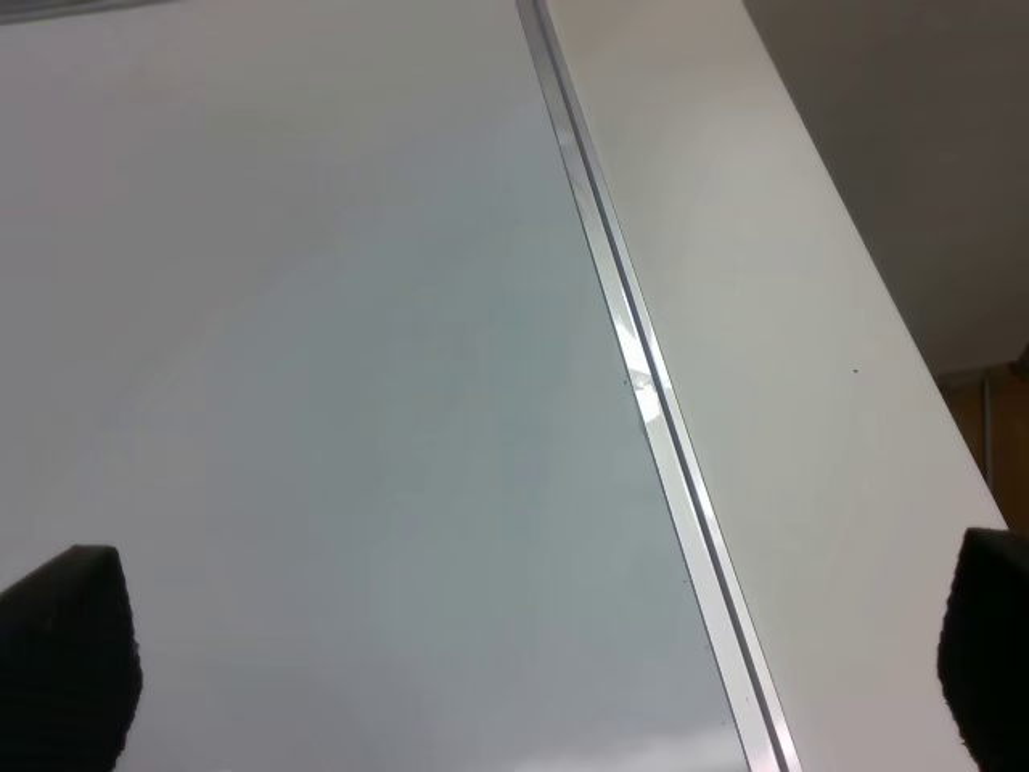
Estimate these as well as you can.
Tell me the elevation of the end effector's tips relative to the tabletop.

~23.3 cm.

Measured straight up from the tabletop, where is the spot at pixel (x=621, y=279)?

~0.0 cm.

